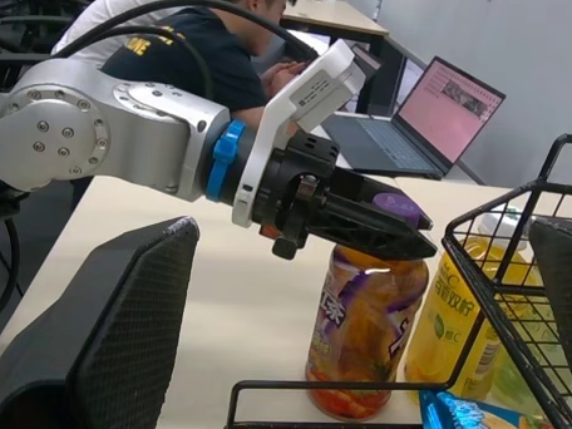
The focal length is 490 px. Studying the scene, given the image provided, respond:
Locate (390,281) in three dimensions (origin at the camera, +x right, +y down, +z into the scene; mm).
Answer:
(63, 40, 290)

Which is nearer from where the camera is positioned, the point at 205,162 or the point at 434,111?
the point at 205,162

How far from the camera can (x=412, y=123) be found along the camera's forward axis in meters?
1.18

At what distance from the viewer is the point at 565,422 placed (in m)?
0.13

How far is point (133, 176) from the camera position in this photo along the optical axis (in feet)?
0.94

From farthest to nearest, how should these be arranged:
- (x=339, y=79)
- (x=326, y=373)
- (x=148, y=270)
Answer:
(x=326, y=373) > (x=339, y=79) > (x=148, y=270)

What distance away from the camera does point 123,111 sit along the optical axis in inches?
10.51

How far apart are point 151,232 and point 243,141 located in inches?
7.98

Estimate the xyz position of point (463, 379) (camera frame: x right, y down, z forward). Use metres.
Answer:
(0.121, 0.112, 0.329)

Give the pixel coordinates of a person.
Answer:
[202, 9]

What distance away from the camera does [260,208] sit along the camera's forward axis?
28.0 centimetres

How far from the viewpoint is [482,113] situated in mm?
999

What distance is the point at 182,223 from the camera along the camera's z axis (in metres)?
0.10

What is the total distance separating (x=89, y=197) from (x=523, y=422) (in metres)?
0.47

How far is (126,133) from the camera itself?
0.27 m

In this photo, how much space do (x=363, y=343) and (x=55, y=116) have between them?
0.22 metres

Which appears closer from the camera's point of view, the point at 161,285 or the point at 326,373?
the point at 161,285

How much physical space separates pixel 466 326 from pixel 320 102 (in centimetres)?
17.5
